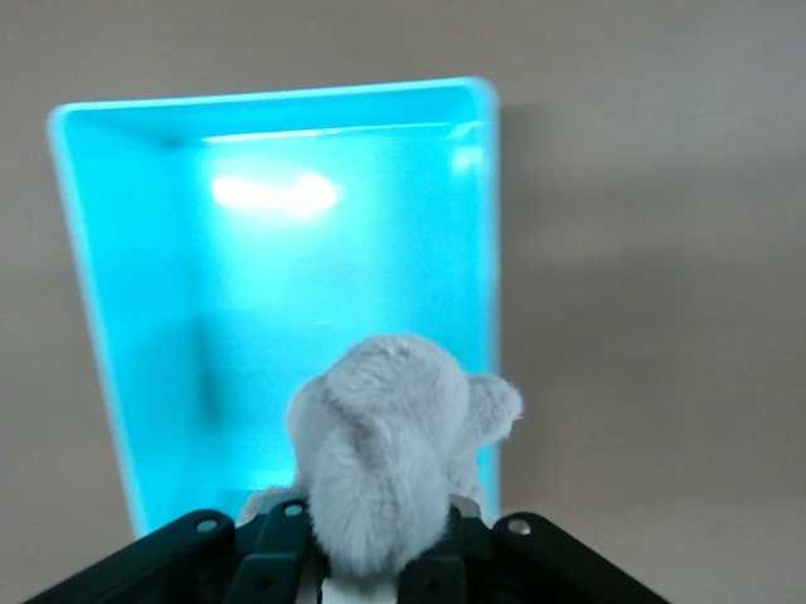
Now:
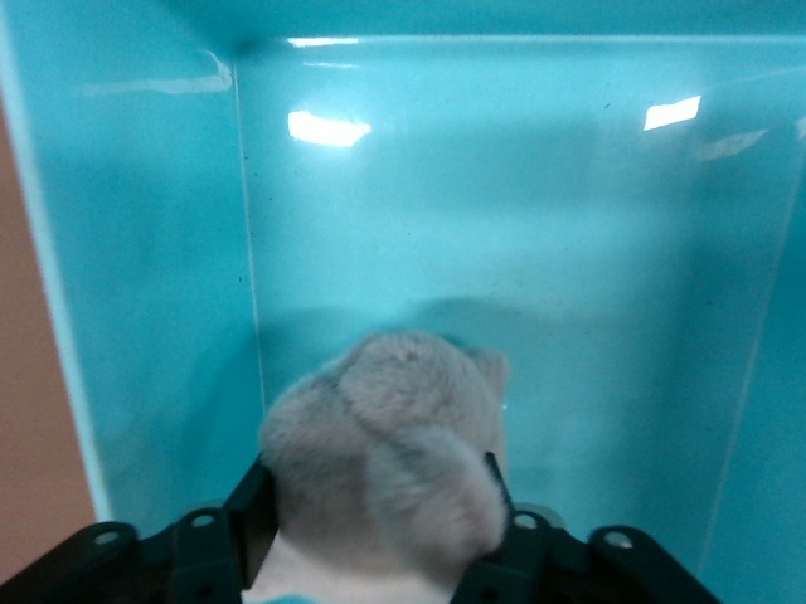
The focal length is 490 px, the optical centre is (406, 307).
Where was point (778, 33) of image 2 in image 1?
[431, 120]
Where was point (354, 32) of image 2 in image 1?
[225, 132]
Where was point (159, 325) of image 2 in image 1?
[130, 275]
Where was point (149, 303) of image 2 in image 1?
[125, 264]
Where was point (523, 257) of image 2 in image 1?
[329, 240]
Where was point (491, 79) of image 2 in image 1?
[298, 150]
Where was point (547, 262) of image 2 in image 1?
[342, 242]
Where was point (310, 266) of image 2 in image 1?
[216, 253]
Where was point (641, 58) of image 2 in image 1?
[371, 134]
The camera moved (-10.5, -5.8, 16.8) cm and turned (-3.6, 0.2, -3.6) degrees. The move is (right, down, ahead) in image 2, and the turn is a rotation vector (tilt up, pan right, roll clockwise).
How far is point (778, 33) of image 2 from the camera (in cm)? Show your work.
Same point in image 1: (431, 120)
Lens distortion: small
Corrected for the turn = (431, 120) rotated by (3.6, -0.2, 3.6) degrees = (443, 86)
Disparity in x = 443 − 778 = -335 px
Pixels from centre = 443 − 406 = 37 px
Depth = (focal length × move right − pixels from centre × move ahead) / disparity = (490 × (-10.5) − 37 × 16.8) / (-335) = (-5145 − 621.6) / (-335) = -5766.6 / (-335) = 17.2 cm
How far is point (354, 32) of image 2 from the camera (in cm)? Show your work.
Same point in image 1: (225, 132)
Lens distortion: small
Corrected for the turn = (225, 132) rotated by (3.6, -0.2, 3.6) degrees = (231, 85)
Disparity in x = 231 − 354 = -123 px
Pixels from centre = 231 − 406 = -175 px
Depth = (focal length × move right − pixels from centre × move ahead) / disparity = (490 × (-10.5) − (-175) × 16.8) / (-123) = (-5145 − (-2940)) / (-123) = -2205 / (-123) = 17.9 cm
